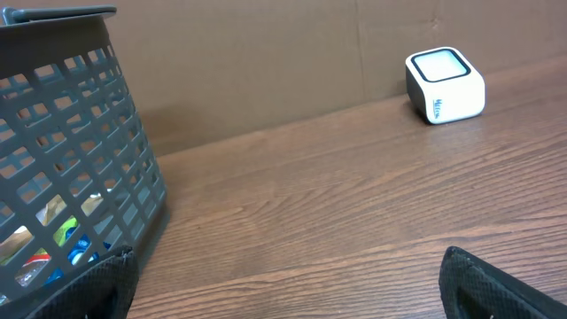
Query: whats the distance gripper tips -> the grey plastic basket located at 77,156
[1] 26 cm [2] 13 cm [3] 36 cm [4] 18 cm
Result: 1
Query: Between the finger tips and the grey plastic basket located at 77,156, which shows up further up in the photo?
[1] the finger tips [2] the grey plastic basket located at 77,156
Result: 2
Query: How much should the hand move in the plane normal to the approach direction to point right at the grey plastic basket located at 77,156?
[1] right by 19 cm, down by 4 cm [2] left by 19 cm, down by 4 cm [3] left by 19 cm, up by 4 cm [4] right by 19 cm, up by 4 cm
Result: 2
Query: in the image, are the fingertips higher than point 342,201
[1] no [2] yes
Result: 1
